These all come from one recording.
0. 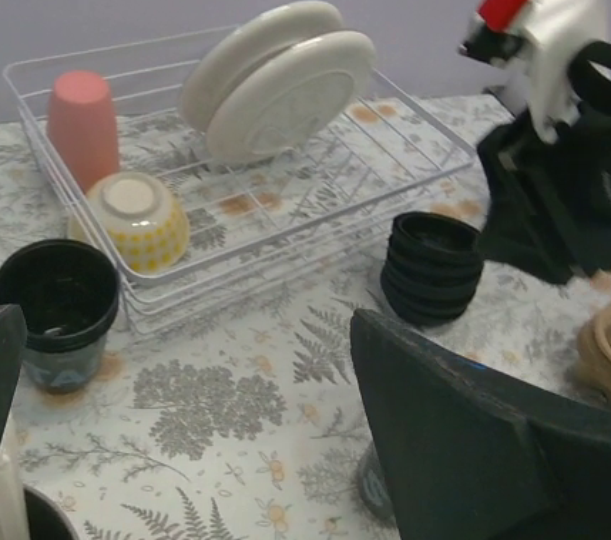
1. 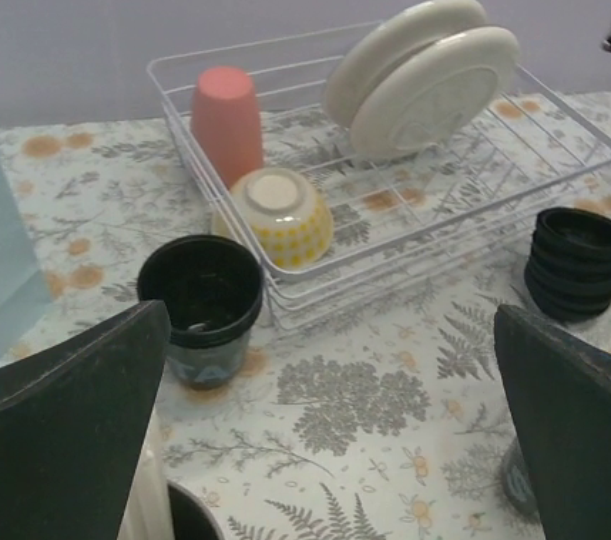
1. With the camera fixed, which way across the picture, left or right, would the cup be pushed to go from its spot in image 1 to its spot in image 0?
left
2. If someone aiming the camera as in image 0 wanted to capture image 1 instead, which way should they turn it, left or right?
left
